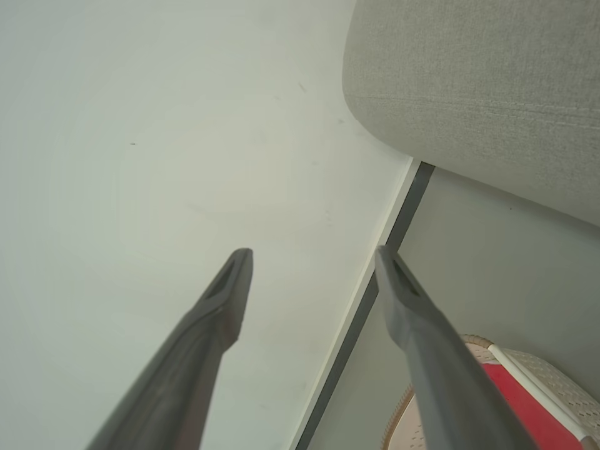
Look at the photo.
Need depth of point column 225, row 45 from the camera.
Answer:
19.7 inches
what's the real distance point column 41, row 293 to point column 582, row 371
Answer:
33.6 inches
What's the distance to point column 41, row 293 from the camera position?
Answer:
22.5 inches
